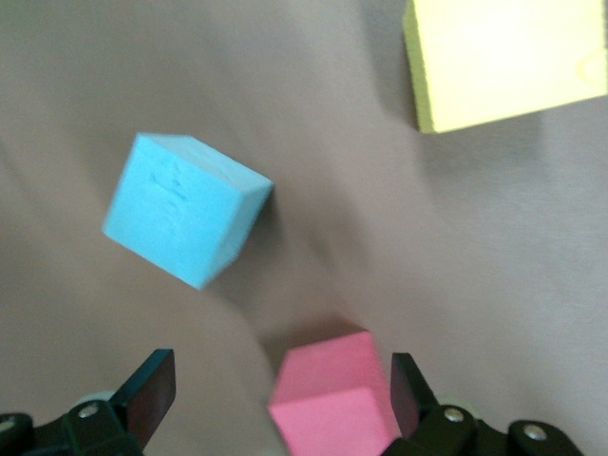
Operator: If the robot turned its wrist camera as little as possible so that the light blue block at pixel <185, 208> just slipped out of view, would it turn left or right?
Robot: right
Operator: If the gripper's shell got scuffed by the light blue block at pixel <185, 208>, which side, left or right in the camera's view, would the scuff most likely be on?
Robot: left
